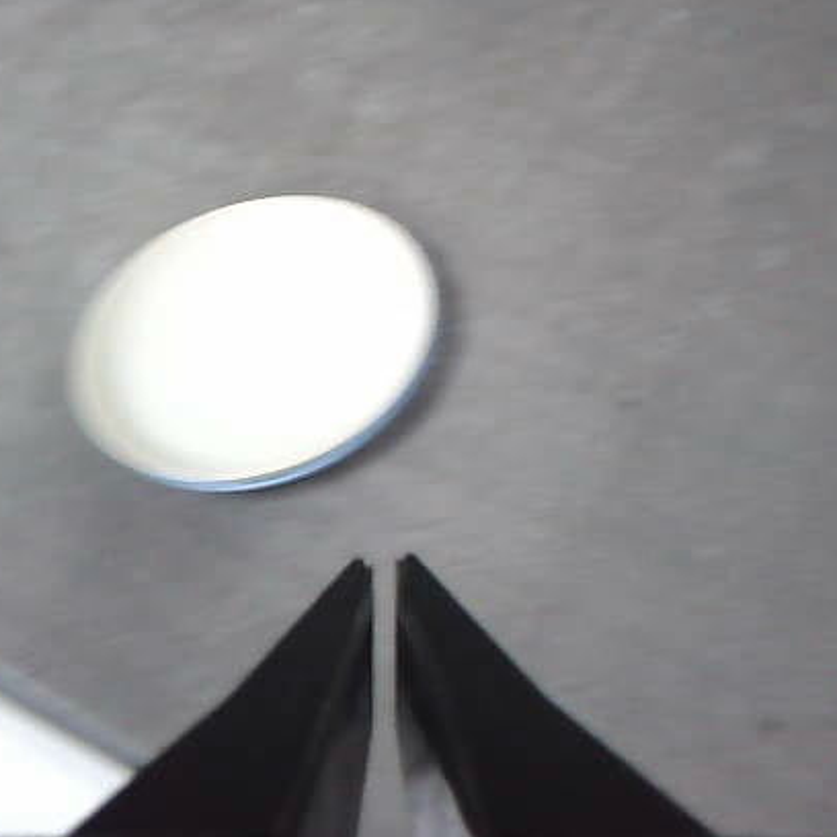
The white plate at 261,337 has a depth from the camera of 54.8 cm.
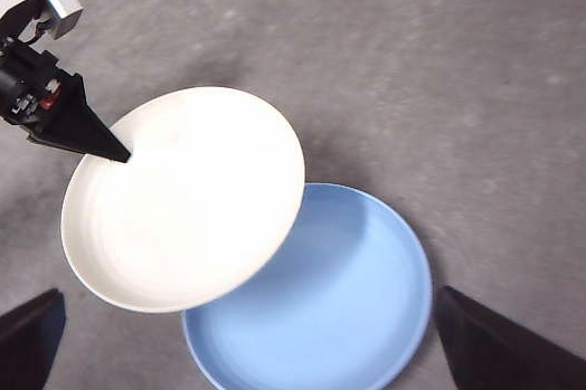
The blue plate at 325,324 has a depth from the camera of 39.9 cm.
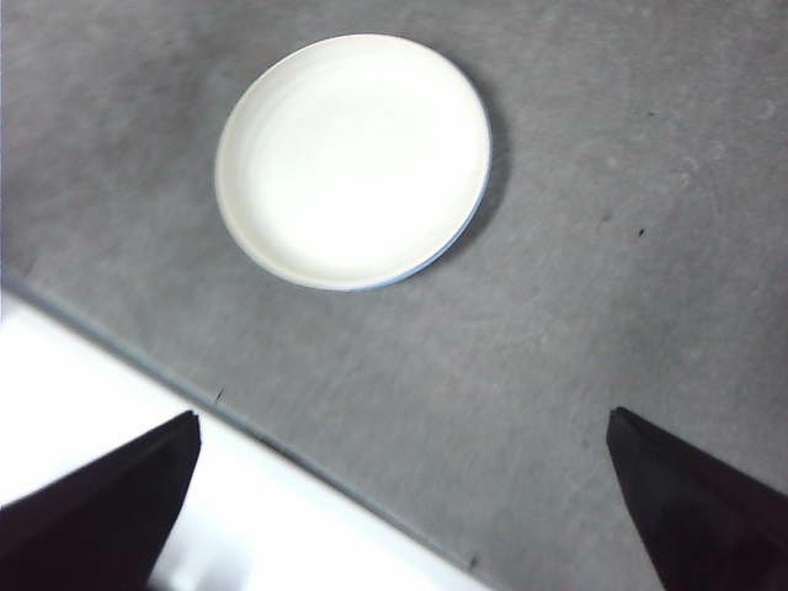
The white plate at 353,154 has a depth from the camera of 43.1 cm.
